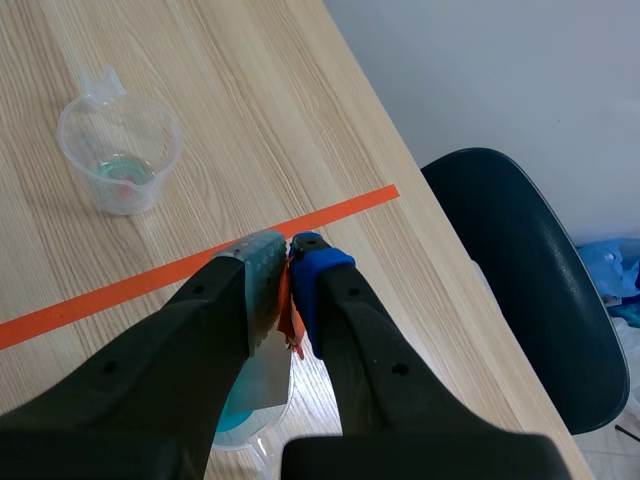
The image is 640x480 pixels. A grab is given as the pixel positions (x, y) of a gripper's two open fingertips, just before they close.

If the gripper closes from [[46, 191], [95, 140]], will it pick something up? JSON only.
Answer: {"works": true}

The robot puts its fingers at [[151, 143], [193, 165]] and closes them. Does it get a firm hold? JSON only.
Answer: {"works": true}

